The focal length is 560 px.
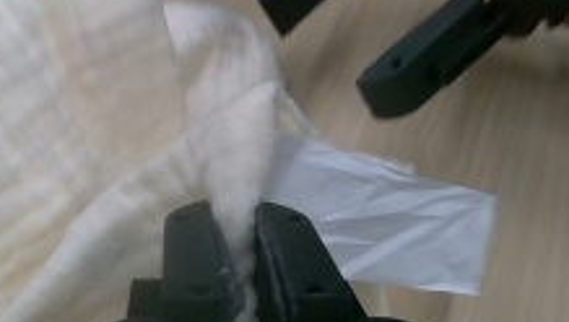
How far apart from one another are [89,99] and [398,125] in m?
0.16

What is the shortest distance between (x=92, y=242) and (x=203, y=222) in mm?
24

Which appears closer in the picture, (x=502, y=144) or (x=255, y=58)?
(x=255, y=58)

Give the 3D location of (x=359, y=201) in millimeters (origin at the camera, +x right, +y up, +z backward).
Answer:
(19, -11, -152)

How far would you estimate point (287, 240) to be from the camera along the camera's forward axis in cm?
9.1

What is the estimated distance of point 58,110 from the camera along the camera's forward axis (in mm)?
113

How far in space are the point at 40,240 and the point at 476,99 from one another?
8.99 inches

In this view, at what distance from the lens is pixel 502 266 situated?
219 mm

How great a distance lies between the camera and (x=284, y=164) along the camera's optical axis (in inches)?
5.72

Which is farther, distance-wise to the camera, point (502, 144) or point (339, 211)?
point (502, 144)

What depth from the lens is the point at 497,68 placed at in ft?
1.00

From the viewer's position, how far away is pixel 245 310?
0.09 meters

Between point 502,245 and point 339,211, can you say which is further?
point 502,245

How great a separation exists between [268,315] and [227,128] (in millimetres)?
59

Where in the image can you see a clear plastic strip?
(388, 219)

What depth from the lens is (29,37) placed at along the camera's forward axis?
112 millimetres

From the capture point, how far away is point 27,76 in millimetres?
109

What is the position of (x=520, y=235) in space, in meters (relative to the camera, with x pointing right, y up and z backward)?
(0.088, -0.029, -0.233)
